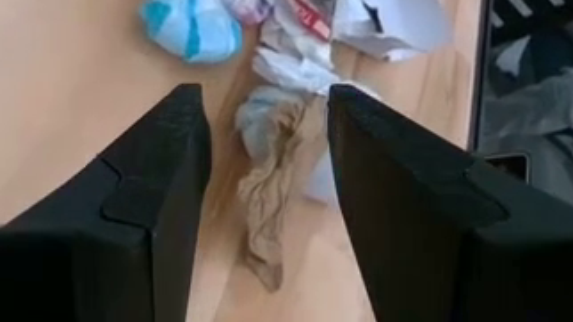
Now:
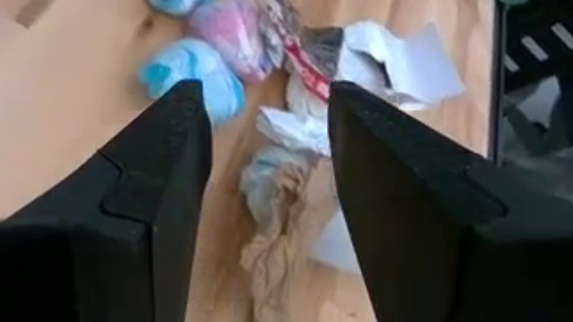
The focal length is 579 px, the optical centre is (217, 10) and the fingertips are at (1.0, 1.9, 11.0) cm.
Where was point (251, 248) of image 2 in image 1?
[248, 180]
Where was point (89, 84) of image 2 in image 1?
[88, 21]
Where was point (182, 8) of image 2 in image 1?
out of view
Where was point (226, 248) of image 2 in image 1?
[223, 180]
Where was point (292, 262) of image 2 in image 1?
[286, 195]
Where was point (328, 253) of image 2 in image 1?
[318, 190]
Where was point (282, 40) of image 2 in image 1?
out of view
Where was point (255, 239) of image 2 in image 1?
[252, 172]
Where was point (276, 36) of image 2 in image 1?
out of view
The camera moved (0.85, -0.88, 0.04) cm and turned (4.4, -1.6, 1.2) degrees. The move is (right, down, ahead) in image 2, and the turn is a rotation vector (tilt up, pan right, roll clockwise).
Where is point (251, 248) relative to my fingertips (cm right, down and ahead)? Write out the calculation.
Match in image 1: (248, 180)
Lens distortion: small
Corrected for the turn = (248, 180) rotated by (-4.4, 1.6, -1.2) degrees = (269, 229)
Parallax in y = 229 - 248 = -19 px
Pixels from centre = 229 - 10 = 219 px
Depth = (focal length * move down - pixels from centre * move ahead) / parallax = (579 * (-0.88) - 219 * 0.04) / (-19) = (-509.52 - 8.76) / (-19) = -518.28 / (-19) = 27.3 cm
Right of the camera = (x - centre x) * depth / focal length = (251 - 217) * 27.3 / 579 = 1.6 cm
Down from the camera = (y - centre y) * depth / focal length = (248 - 10) * 27.3 / 579 = 11.2 cm
Offset = (right, down, depth) - fingertips = (1.6, 11.2, 27.3) - (1.0, 1.9, 11.0) = (0.6, 9.3, 16.3) cm
Between the fingers? no
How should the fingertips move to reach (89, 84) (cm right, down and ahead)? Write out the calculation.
Match in image 1: (88, 21)
Lens distortion: small
Corrected for the turn = (88, 21) rotated by (-4.4, 1.6, -1.2) degrees = (105, 68)
Parallax in x = 105 - 89 = 16 px
Pixels from centre = 105 - 217 = -112 px
Depth = (focal length * move right - pixels from centre * move ahead) / parallax = (579 * 0.85 - (-112) * 0.04) / 16 = (492.15 - (-4.48)) / 16 = 496.63 / 16 = 31.0 cm
Right of the camera = (x - centre x) * depth / focal length = (89 - 217) * 31.0 / 579 = -6.9 cm
Down from the camera = (y - centre y) * depth / focal length = (84 - 10) * 31.0 / 579 = 4.0 cm
Offset = (right, down, depth) - fingertips = (-6.9, 4.0, 31.0) - (1.0, 1.9, 11.0) = (-7.9, 2.1, 20.0) cm
Between the fingers? no
